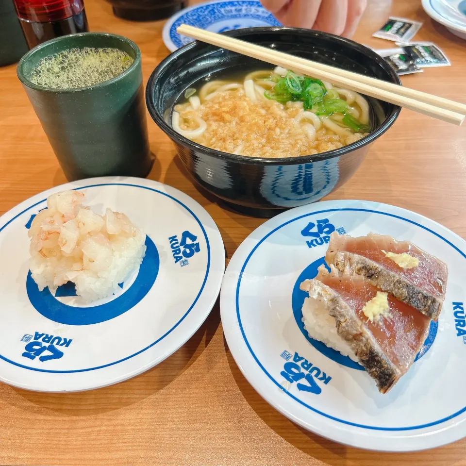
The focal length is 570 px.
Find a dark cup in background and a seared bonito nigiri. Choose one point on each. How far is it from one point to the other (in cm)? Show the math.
Dark cup in background: pixel (93, 112), depth ≈ 30.5 cm
Seared bonito nigiri: pixel (363, 324), depth ≈ 24.9 cm
Gap across the image ≈ 16.9 cm
Depth gap = 30.5 - 24.9 = 5.6 cm
Straight-line distance = √(gap across the image² + depth gap²) = √(16.9² + 5.6²) = 17.8 cm
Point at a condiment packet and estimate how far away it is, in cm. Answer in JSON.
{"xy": [425, 54], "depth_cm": 45.2}
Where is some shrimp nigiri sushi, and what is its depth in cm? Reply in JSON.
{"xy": [82, 247], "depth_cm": 28.1}
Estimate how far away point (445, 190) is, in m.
0.35
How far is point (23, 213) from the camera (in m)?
0.32
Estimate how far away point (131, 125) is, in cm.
32.8
